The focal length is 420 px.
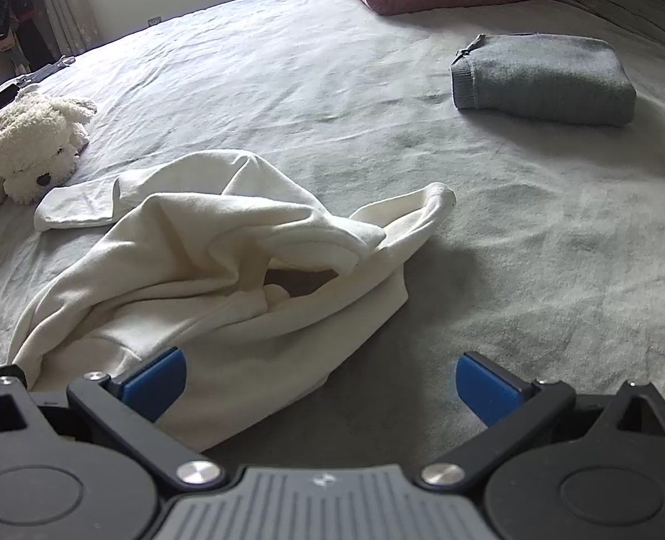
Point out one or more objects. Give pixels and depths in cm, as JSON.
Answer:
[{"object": "grey bed", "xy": [542, 244], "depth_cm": 26.9}, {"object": "folded grey sweater", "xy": [542, 78], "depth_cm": 34.4}, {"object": "cream garment", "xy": [205, 283], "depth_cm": 23.0}]

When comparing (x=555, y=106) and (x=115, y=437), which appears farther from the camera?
(x=555, y=106)

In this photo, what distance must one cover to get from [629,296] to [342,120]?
1.083 feet

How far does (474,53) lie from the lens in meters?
0.400

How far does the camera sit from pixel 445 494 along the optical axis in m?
0.053

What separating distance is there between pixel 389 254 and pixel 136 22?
261.6 cm

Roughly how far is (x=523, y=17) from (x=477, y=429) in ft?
2.483

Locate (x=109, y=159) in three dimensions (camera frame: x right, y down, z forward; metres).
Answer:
(-0.294, -0.144, 0.484)

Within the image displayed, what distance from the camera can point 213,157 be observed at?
34.2cm

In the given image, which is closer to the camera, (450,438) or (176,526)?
(176,526)

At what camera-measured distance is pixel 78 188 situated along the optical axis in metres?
0.428

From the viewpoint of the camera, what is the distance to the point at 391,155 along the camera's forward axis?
36.9 cm

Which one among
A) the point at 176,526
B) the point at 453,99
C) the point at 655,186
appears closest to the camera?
the point at 176,526

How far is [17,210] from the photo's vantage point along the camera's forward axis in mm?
447

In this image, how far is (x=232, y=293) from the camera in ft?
0.772

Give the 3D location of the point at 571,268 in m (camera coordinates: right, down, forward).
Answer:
(0.162, 0.001, 0.251)

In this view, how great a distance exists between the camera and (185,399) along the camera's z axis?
0.648 feet

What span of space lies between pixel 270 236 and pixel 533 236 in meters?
0.189
